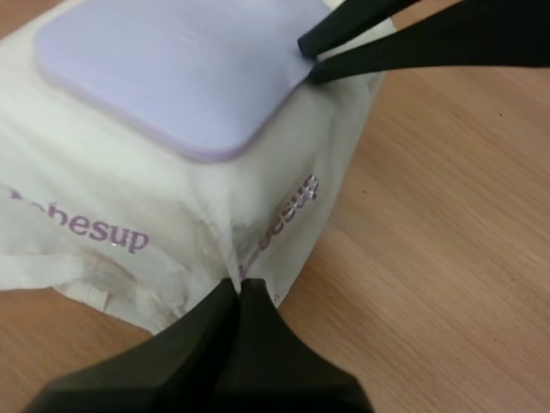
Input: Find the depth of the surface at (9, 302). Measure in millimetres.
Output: Roughly 134 millimetres.
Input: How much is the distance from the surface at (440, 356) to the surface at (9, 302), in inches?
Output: Roughly 8 inches.
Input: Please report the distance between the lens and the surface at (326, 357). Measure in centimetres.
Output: Roughly 16 centimetres.
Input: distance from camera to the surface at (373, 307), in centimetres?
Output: Roughly 18 centimetres.
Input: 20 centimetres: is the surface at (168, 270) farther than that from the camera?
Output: No.
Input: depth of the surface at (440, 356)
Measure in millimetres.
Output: Roughly 172 millimetres.
